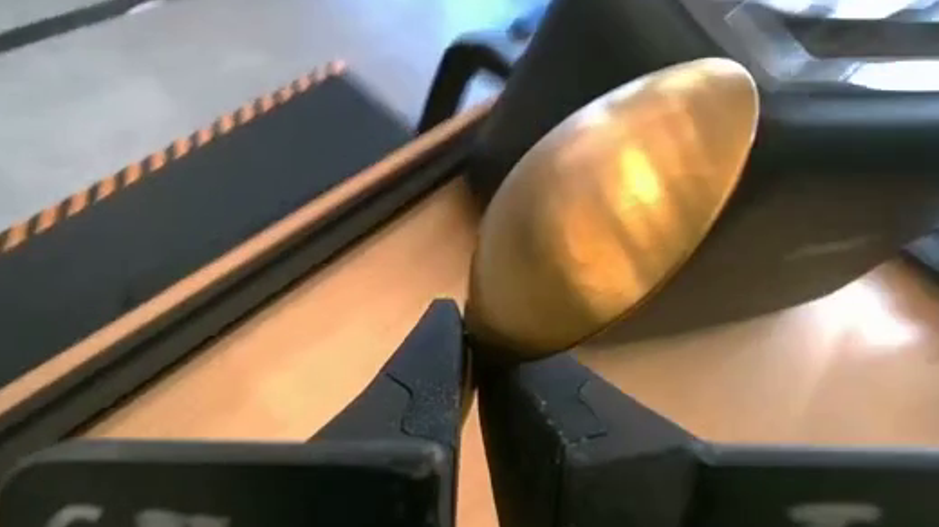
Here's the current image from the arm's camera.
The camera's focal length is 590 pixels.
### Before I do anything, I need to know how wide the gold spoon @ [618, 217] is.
I'd estimate 2.5 cm.

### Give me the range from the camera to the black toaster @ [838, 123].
Close to 19.8 cm.

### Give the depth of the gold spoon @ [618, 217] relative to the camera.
The camera is 7.1 cm from the gold spoon @ [618, 217].

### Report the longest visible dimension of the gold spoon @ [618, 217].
I'd say 5.0 cm.

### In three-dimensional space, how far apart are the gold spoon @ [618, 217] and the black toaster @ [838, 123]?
roughly 17.9 cm

